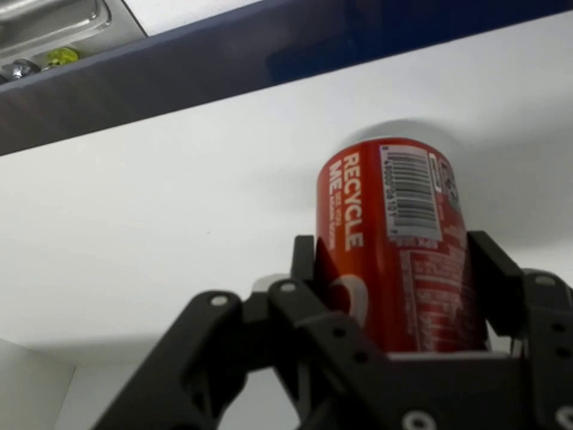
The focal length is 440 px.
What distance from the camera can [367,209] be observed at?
147 millimetres

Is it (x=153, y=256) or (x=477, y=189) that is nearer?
(x=477, y=189)

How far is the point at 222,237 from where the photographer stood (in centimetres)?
25.8

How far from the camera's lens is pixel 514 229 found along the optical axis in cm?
22.4

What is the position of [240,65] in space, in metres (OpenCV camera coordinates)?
(-0.023, -0.073, 0.215)

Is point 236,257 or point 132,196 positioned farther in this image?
point 236,257

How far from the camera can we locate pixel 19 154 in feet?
0.707

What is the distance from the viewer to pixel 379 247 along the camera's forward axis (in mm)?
138

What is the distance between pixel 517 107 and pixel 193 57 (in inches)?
6.18

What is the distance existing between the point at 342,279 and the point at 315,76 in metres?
0.076

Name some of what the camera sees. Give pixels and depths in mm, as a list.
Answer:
- can (395, 197): 147 mm

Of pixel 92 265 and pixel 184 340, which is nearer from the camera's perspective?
pixel 184 340

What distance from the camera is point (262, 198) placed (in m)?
0.224

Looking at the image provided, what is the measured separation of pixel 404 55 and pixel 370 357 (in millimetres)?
110

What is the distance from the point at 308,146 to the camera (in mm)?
191

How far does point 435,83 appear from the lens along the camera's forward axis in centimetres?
15.9

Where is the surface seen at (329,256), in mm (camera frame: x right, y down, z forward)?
(15, 14, 150)

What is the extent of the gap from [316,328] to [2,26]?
47.83 inches
